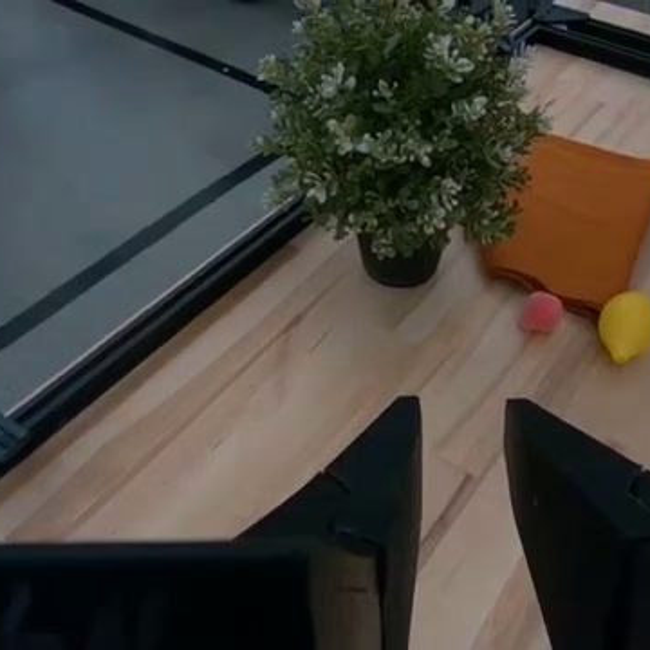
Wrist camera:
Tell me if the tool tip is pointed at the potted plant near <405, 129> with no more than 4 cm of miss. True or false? False
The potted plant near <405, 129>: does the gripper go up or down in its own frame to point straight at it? Up
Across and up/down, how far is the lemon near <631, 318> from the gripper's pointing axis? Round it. 15 cm right; 8 cm down
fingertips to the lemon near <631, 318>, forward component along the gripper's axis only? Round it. 31 cm
